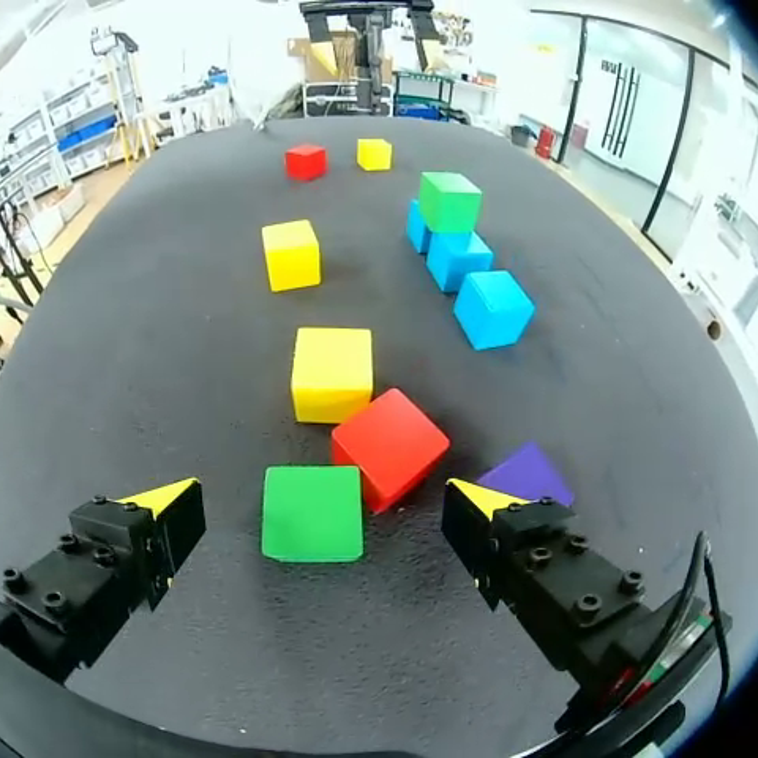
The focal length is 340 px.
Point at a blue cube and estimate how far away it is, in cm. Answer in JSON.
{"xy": [495, 308], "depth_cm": 14.8}
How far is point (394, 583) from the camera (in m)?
0.103
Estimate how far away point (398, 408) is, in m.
0.114
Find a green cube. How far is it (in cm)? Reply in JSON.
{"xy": [313, 517], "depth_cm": 9.2}
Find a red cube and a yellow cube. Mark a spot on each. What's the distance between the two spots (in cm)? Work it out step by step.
Red cube: pixel (390, 441), depth: about 10.7 cm
Yellow cube: pixel (333, 375), depth: about 12.2 cm
Offset across the image: about 2.8 cm
Depth offset = 12.2 - 10.7 = 1.5 cm
Distance = sqrt(offset across the image^2 + depth offset^2) = sqrt(2.8^2 + 1.5^2) = 3.2 cm
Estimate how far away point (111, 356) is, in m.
0.167
